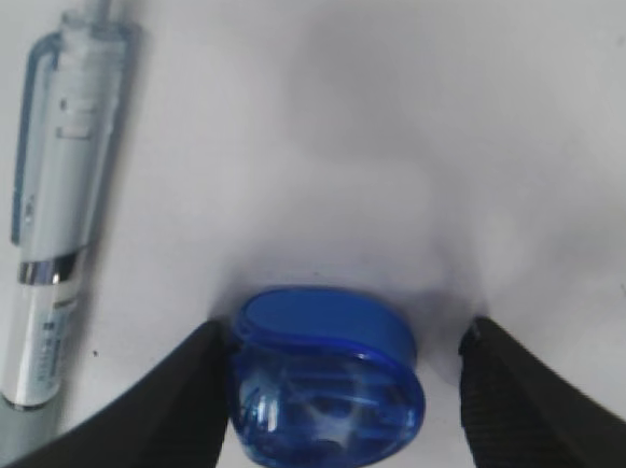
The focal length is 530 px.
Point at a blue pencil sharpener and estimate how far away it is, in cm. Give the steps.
Pixel: (324, 380)
Edge pixels: (230, 379), (417, 379)
Apparent span = 417 - 230 = 187 px
True span ≈ 3.6 cm
Depth = focal length * true span / apparent span = 530 * 3.6 / 187 = 10.2 cm
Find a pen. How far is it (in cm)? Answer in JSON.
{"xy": [54, 235], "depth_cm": 9.8}
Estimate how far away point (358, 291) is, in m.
0.113
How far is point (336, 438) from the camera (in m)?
0.104
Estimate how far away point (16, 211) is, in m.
0.100
